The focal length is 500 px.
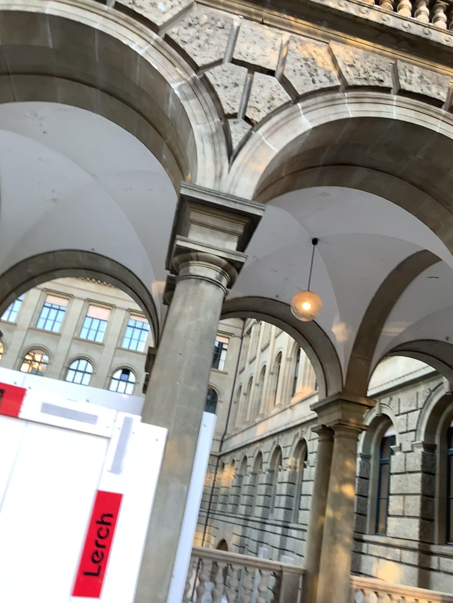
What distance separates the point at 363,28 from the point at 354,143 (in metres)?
1.03

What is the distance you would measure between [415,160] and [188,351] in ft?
9.60

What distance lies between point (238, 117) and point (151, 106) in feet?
3.10

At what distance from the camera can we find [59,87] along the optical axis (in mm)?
4734

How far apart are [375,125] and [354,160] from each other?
0.51 metres

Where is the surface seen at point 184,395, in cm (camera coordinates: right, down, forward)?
(-26, 62, 311)

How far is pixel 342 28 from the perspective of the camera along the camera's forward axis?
4.50 metres

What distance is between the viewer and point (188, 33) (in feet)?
13.5

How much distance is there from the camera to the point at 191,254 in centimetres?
345

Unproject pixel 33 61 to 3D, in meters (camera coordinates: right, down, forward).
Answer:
(-1.70, -2.06, 4.43)

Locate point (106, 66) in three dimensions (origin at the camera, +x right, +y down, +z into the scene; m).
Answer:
(-1.03, -1.98, 4.33)

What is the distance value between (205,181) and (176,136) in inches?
40.0

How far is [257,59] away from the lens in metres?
4.13

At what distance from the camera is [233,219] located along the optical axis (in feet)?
11.7

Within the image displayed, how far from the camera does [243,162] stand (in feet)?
12.6

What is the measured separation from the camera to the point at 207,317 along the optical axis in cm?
326

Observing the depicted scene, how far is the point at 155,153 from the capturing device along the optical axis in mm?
4797
